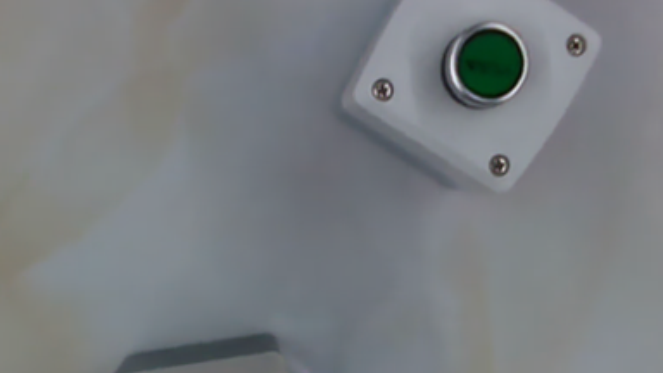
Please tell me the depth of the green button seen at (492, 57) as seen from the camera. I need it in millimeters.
The distance between the lens and the green button seen at (492, 57) is 279mm.

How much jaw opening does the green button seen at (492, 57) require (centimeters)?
The width of the green button seen at (492, 57) is 2.3cm.

